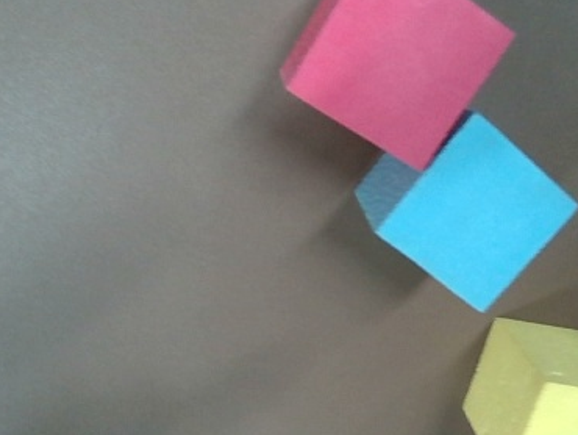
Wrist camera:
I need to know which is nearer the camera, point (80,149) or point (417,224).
The closer one is point (417,224).
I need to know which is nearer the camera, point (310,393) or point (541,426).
The closer one is point (541,426).
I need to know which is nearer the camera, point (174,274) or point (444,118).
The closer one is point (444,118).
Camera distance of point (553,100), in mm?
About 280 mm.
